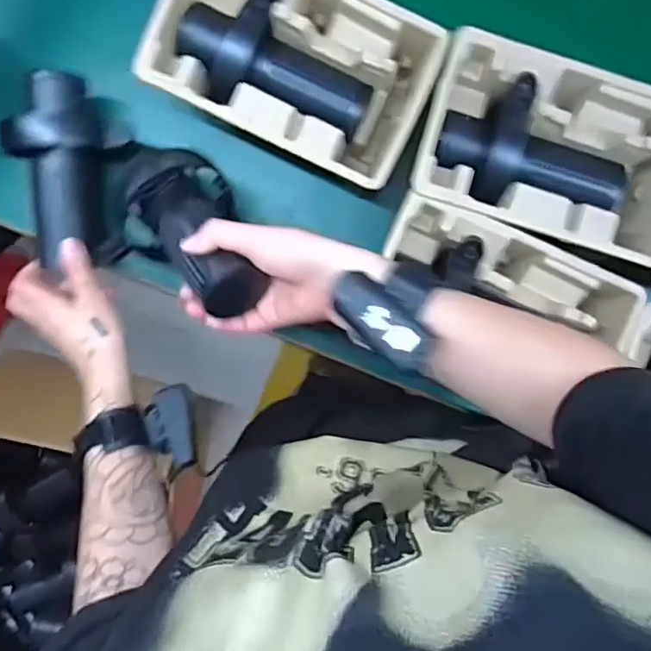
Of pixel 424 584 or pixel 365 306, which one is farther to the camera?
pixel 365 306

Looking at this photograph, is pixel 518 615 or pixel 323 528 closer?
pixel 518 615

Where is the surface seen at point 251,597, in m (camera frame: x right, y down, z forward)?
(-0.031, 0.113, 0.258)

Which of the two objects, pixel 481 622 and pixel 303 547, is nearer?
pixel 481 622

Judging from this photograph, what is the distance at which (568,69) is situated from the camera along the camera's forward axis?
525 millimetres

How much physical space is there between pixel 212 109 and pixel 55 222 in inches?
6.87

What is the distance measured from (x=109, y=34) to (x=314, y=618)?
0.670 m

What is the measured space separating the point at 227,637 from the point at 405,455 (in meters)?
0.201

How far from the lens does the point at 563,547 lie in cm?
23.8

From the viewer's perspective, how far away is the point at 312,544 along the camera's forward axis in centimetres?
28.8

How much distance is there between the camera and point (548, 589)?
21.9 centimetres

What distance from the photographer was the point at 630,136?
1.704ft

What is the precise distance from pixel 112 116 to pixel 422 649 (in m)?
0.501

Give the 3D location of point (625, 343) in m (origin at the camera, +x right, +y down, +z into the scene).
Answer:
(0.261, 0.016, 0.534)

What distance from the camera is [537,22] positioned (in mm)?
772

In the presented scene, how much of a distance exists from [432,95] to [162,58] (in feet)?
0.747

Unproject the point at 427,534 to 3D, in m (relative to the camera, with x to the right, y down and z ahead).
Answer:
(0.046, 0.093, 0.276)

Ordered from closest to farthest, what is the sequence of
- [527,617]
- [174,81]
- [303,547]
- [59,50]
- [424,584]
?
[527,617], [424,584], [303,547], [174,81], [59,50]

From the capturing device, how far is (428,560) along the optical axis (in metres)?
0.260

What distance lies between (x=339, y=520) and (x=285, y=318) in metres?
0.197

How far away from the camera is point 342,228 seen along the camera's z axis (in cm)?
60.3

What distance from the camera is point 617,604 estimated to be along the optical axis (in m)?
0.214

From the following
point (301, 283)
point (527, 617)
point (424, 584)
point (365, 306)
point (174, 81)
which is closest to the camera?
point (527, 617)
